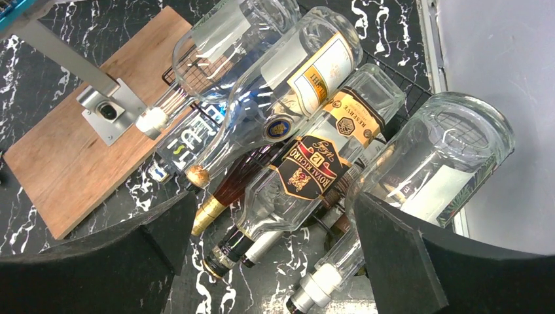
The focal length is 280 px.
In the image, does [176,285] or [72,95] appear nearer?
[176,285]

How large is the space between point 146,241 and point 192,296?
15.95 inches

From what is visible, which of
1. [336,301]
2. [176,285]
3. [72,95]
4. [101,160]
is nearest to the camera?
[336,301]

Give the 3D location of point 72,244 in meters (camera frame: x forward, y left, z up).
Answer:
(0.079, 0.058, -0.024)

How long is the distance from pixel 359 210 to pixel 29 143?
66.2 centimetres

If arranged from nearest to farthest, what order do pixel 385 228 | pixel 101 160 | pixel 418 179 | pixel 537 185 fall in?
1. pixel 385 228
2. pixel 418 179
3. pixel 537 185
4. pixel 101 160

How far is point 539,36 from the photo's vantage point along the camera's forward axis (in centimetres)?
27.7

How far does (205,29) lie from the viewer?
31.8 cm

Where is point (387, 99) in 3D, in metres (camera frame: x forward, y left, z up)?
(0.302, -0.116, 0.065)

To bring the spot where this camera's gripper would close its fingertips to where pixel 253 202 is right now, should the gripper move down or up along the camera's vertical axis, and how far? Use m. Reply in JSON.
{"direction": "down", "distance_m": 0.024}

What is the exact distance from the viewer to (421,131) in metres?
0.279

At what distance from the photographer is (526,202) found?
300 millimetres

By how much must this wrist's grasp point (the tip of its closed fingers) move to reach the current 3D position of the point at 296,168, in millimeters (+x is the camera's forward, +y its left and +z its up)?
(134, -20, 11)

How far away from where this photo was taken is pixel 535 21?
0.283 m

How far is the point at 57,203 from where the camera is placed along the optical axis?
50.0 centimetres

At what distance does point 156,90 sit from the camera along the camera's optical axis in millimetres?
527

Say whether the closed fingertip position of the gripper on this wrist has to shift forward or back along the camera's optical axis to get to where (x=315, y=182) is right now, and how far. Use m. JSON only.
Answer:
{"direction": "forward", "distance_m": 0.136}

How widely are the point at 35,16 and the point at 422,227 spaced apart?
0.366m

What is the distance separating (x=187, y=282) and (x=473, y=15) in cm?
57.6

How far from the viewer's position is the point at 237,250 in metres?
0.292

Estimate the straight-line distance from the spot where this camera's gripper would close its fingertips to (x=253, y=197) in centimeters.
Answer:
13.7

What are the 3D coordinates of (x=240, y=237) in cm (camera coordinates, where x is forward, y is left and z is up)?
(29.3, 3.9, -8.0)

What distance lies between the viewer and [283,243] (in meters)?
0.441

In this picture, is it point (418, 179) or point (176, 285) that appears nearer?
point (418, 179)

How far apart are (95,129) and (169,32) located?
0.768ft

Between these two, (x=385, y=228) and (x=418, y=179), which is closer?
(x=385, y=228)

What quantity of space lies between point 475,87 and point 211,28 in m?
0.356
